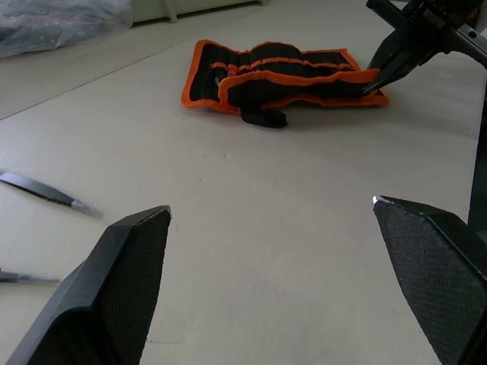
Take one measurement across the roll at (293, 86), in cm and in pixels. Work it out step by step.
True size ≈ 19.7 cm
Edges: (187, 76), (386, 96)
Apparent size = √((386 − 187)² + (96 − 76)²) = 200 px
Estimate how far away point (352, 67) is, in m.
0.323
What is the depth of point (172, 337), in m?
0.128
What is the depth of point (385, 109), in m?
0.287
